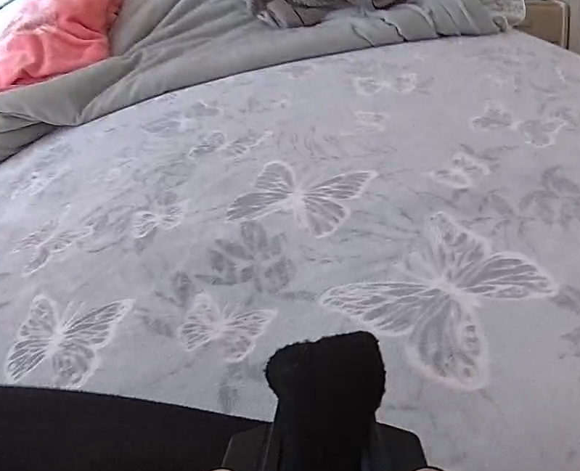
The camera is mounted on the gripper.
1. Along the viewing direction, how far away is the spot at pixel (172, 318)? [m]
I'd say 0.338 m.
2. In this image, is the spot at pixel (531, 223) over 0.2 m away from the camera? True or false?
true
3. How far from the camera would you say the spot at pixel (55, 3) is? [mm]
Approximately 972 mm.
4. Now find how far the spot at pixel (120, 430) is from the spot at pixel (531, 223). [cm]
They're about 33.9 cm apart.
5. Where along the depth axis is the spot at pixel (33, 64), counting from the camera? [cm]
It's roughly 91.3 cm from the lens.
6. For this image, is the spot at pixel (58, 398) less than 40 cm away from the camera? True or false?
true
